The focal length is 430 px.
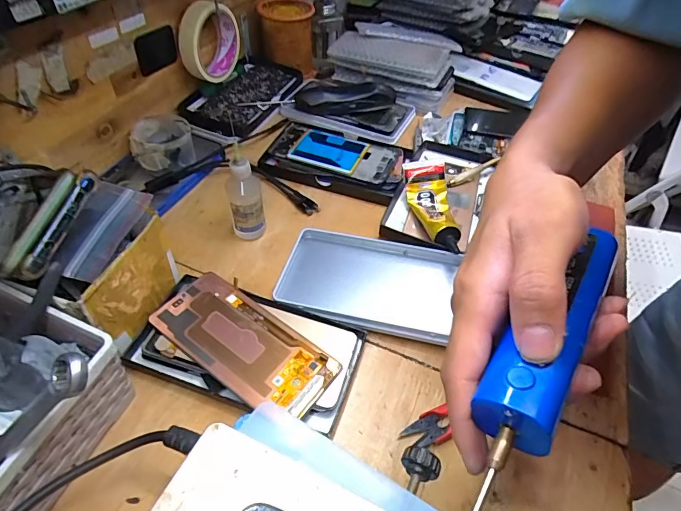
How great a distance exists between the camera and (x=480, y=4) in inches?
29.90

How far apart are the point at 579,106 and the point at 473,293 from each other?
0.17 m

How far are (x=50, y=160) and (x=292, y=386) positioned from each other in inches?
12.94

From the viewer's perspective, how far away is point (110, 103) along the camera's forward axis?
18.02 inches

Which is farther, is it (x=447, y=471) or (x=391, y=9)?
(x=391, y=9)

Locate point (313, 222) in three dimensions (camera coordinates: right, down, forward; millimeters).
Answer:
(-31, -37, 482)

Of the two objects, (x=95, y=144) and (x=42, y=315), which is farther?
(x=95, y=144)

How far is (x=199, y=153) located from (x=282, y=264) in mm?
210

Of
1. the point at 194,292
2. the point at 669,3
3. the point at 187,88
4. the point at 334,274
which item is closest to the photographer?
the point at 669,3

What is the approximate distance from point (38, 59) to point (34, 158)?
89 mm

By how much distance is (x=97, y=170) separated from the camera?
0.47 meters

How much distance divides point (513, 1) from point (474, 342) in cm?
87.1

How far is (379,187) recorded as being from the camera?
1.645 ft

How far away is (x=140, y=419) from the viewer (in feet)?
1.07

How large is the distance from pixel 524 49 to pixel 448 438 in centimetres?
65.0

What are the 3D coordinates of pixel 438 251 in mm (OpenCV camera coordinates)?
(100, -4, 432)

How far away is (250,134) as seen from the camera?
0.55 meters

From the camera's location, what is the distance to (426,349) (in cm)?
37.7

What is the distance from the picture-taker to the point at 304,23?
0.61 m

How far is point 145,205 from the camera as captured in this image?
347 mm

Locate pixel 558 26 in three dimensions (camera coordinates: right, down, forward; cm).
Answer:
(38.9, -40.8, 75.8)

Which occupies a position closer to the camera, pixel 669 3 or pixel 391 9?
pixel 669 3

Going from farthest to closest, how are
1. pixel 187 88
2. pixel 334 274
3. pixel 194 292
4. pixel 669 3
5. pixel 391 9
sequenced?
pixel 391 9, pixel 187 88, pixel 334 274, pixel 194 292, pixel 669 3
